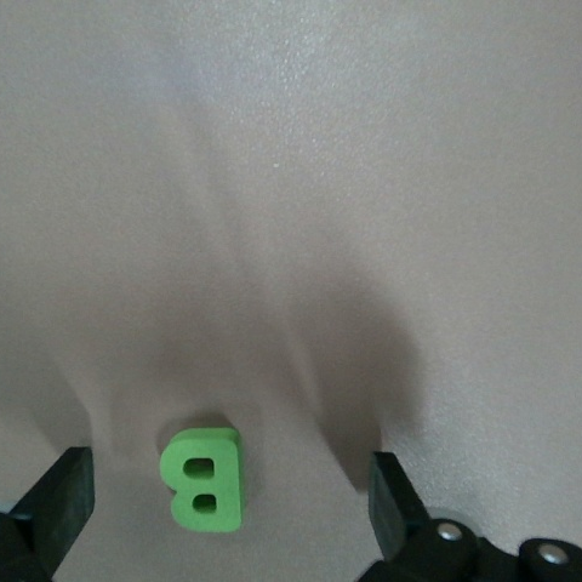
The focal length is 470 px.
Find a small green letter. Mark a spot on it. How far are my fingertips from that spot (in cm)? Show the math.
Where the fingertips would meet: pixel (232, 473), depth: about 16.4 cm
Small green letter: pixel (200, 466), depth: about 15.0 cm
Forward = object depth - fingertip depth = 15.0 - 16.4 = -1.4 cm
Right of the fingertips: about -0.9 cm
Down from the fingertips: about -0.8 cm
Distance = sqrt(forward^2 + right^2 + down^2) = sqrt((-1.4)^2 + (-0.9)^2 + (-0.8)^2) = 1.8 cm
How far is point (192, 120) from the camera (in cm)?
13.6
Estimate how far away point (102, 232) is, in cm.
14.2
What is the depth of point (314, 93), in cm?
13.3
